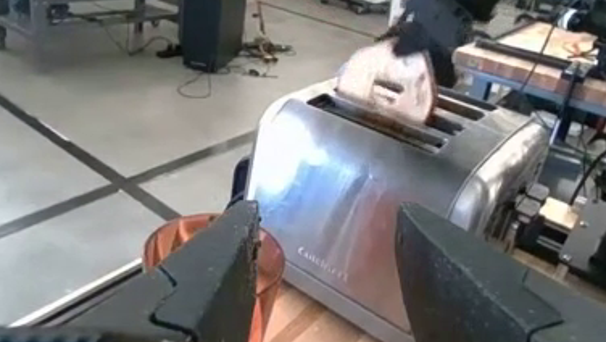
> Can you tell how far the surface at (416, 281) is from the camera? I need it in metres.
About 0.095 metres.
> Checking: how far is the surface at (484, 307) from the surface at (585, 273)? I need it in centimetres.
About 65.1 centimetres.
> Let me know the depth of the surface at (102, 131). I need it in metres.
About 2.752 metres.
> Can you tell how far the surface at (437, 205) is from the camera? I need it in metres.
About 0.440 metres.
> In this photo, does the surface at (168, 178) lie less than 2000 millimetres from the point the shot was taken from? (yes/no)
No.
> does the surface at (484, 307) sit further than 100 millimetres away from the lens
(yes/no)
No.
